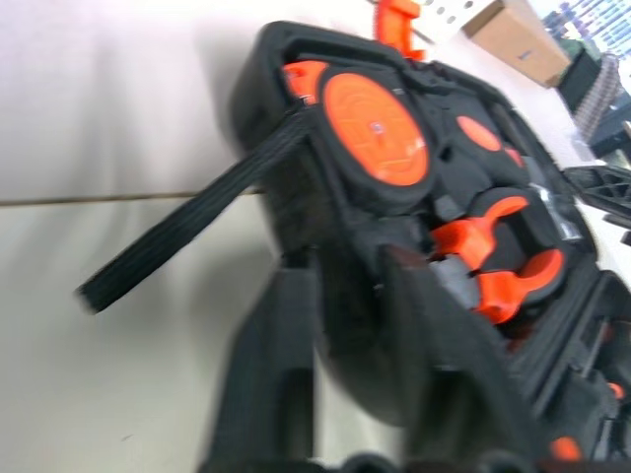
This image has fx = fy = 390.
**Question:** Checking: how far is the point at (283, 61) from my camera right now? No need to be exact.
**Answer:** roughly 12 cm

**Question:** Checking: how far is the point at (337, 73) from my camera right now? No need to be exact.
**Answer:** roughly 13 cm

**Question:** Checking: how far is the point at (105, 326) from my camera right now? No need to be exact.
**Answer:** roughly 9 cm

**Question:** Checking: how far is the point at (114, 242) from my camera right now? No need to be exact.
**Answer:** roughly 9 cm

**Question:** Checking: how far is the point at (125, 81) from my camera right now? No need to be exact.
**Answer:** roughly 12 cm

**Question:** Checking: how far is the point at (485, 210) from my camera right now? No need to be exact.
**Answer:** roughly 16 cm

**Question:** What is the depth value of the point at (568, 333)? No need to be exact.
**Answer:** roughly 16 cm

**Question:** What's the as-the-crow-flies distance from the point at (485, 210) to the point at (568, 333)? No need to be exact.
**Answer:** roughly 6 cm

